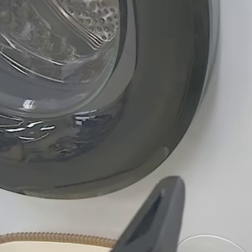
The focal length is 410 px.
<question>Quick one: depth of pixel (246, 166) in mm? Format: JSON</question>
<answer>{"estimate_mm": 435}</answer>
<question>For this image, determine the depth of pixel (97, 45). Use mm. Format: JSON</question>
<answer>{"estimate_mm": 471}</answer>
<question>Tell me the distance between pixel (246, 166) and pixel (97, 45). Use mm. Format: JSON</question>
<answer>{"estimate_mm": 210}</answer>
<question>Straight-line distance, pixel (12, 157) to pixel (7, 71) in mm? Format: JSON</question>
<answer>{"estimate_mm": 104}</answer>
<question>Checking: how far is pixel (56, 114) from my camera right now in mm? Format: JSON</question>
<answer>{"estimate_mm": 497}</answer>
